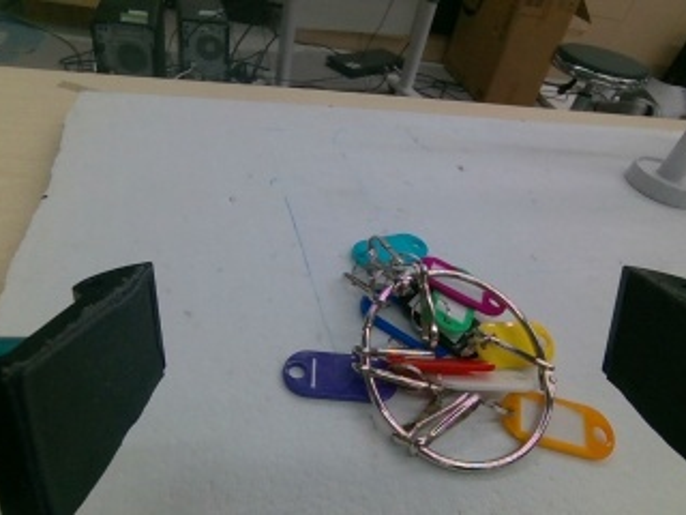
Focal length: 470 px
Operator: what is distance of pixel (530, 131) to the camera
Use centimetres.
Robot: Somewhere near 44.5 centimetres.
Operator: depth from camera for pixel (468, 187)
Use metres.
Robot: The camera is 0.340 metres from pixel (468, 187).
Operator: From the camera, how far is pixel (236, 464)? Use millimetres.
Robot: 164 millimetres from the camera.
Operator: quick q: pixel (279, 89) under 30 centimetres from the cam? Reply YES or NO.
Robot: NO
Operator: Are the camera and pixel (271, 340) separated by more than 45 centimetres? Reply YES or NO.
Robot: NO
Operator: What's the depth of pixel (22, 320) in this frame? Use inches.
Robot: That's 7.5 inches.
